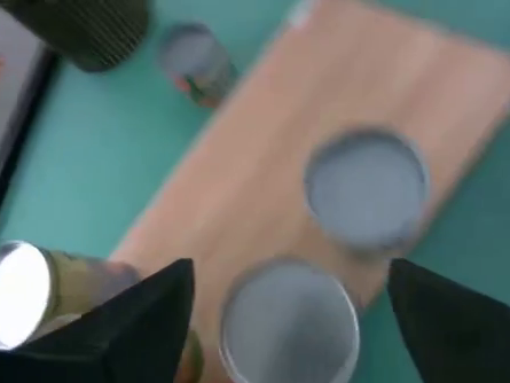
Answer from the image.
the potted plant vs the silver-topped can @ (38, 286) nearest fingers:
The silver-topped can
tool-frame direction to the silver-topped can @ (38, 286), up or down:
Down
